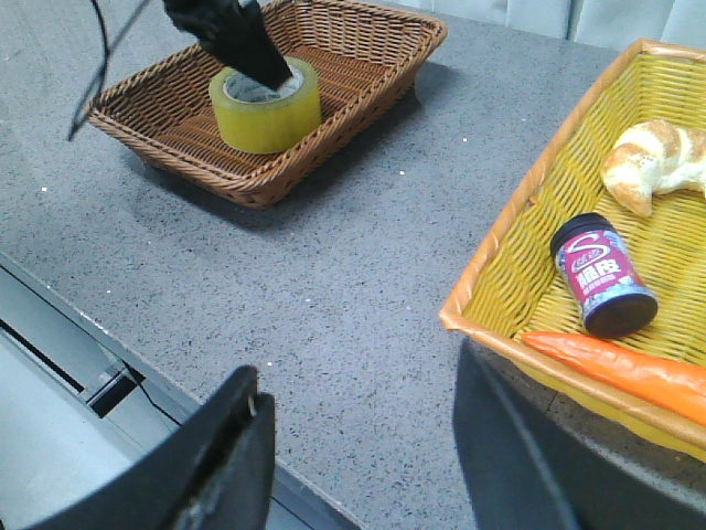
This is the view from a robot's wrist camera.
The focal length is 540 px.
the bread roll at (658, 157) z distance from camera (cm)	44.1
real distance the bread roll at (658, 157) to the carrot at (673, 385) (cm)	20.8
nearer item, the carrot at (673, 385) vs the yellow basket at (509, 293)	carrot
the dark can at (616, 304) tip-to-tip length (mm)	87
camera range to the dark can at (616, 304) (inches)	13.7
